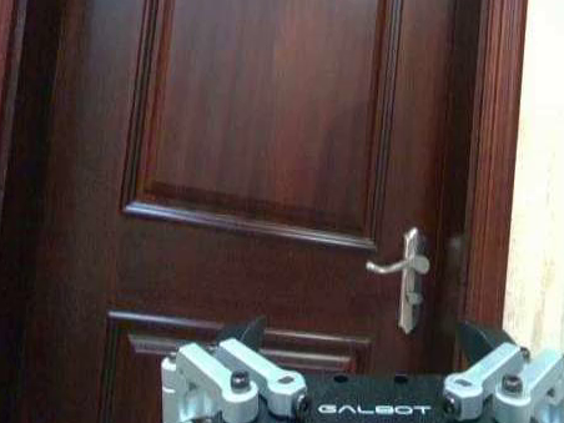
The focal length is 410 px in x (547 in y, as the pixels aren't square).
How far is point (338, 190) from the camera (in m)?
0.72
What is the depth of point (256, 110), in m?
0.69
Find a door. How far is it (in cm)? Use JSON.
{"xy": [273, 140], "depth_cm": 69.8}
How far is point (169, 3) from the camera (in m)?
0.67
